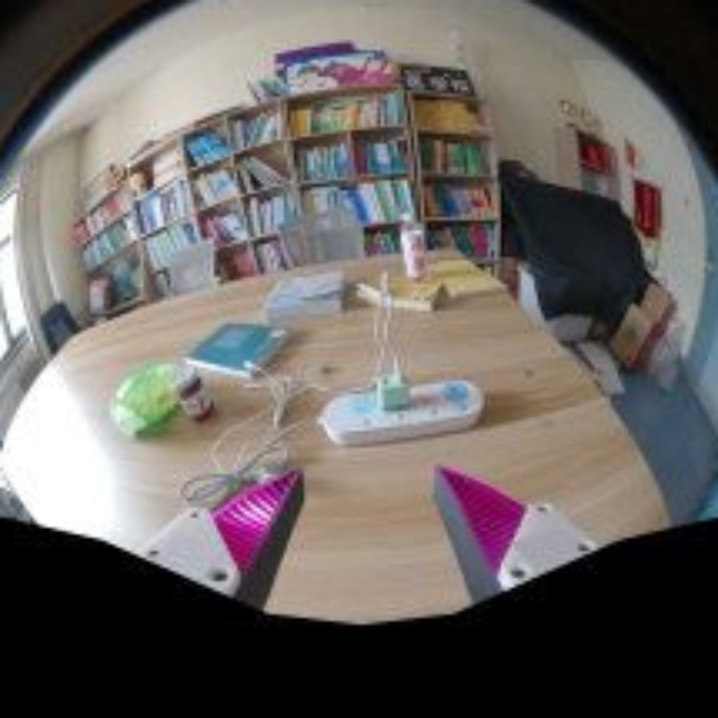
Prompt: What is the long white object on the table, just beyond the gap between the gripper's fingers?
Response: A power strip

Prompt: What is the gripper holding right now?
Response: Nothing, its jaws are open and empty

Prompt: the depth at the blue book at (235, 348), in centimeters? Digits only.
Response: 62.9

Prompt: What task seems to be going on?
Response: The gripper seems to be about to handle something on the cluttered table, but the exact task isn't clear.

